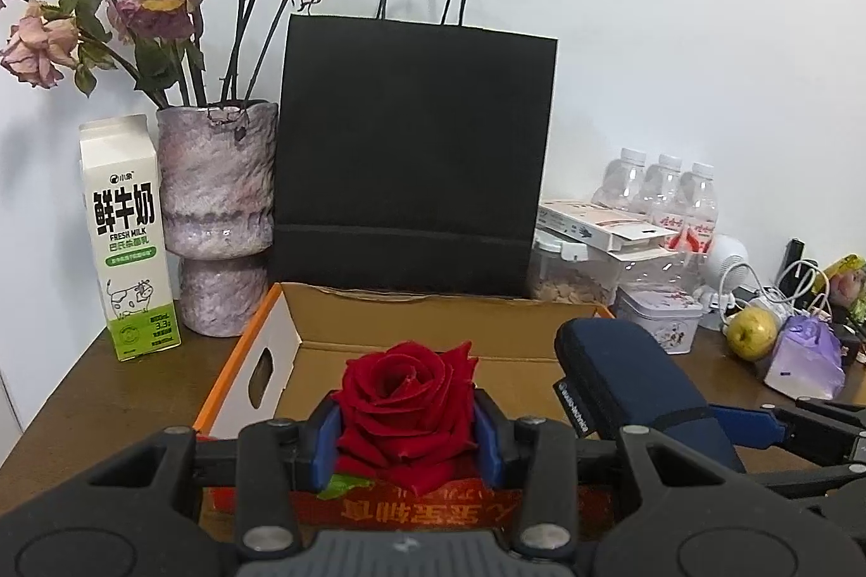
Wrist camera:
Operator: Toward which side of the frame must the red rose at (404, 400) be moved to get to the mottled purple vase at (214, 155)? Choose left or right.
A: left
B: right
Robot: A
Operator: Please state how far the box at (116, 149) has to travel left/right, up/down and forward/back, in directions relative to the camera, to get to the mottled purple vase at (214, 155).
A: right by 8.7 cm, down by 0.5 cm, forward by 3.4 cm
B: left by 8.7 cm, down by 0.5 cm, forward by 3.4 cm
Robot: A
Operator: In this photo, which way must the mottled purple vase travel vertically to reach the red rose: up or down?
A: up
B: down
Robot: B
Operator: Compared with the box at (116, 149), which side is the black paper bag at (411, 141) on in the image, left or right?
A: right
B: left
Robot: A
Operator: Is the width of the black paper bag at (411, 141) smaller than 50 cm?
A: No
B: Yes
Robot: B
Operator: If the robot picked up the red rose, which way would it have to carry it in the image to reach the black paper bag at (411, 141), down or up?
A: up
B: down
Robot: A
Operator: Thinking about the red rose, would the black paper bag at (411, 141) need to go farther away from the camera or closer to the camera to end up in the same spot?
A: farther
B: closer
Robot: B
